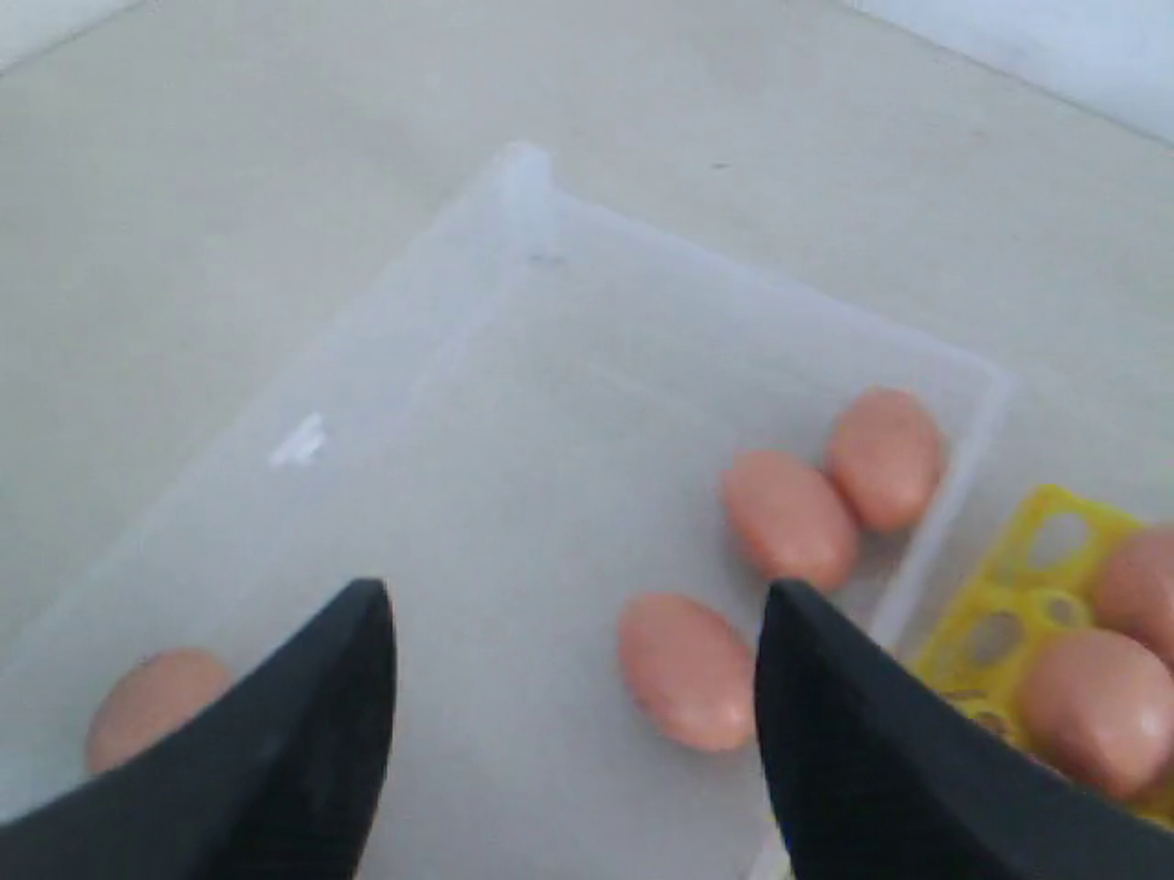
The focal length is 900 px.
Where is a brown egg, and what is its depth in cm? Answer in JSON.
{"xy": [686, 668], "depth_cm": 29.9}
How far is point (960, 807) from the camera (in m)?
0.07
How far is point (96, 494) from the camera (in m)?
0.41
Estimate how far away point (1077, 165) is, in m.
0.47
